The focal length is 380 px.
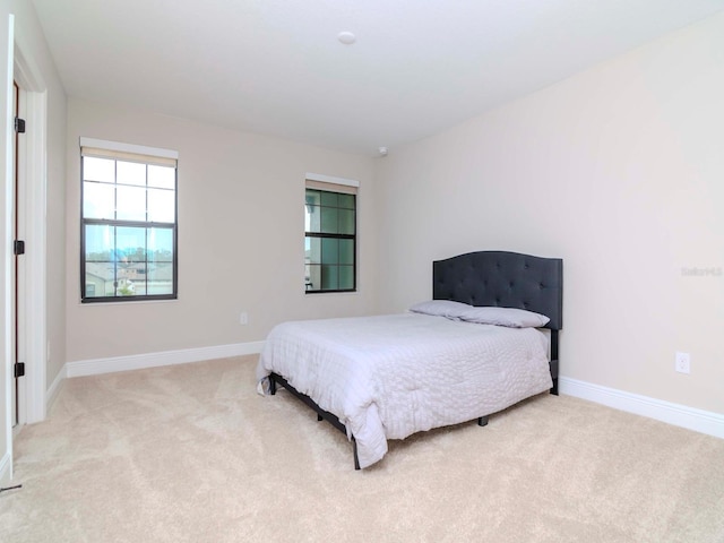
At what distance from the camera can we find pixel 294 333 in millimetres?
2553

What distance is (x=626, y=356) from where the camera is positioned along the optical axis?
2.59m

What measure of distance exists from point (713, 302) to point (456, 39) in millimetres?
2214

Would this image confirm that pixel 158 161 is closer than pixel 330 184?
Yes

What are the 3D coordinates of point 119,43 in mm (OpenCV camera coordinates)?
(-1585, -1489, 2469)

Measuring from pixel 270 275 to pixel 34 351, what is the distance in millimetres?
2254

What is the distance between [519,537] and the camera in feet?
4.46

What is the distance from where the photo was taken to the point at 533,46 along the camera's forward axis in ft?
8.13

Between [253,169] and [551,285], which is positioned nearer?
[551,285]

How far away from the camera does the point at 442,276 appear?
12.6 feet

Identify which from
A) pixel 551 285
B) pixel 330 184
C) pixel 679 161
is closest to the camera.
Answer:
pixel 679 161

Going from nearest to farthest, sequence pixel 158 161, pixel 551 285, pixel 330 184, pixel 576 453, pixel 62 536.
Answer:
pixel 62 536 < pixel 576 453 < pixel 551 285 < pixel 158 161 < pixel 330 184

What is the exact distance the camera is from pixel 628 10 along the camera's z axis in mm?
2123

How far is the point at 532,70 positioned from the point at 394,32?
3.74 feet

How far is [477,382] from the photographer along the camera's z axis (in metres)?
2.25

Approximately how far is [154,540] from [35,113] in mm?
2495

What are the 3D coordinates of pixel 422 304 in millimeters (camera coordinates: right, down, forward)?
(569, 314, 3555)

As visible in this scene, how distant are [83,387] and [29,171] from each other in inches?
67.1

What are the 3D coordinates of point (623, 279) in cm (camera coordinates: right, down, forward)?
(180, 6, 260)

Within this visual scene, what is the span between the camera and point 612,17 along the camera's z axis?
7.17 ft

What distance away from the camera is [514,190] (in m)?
3.29

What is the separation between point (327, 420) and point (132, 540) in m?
1.00

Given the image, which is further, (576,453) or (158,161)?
(158,161)
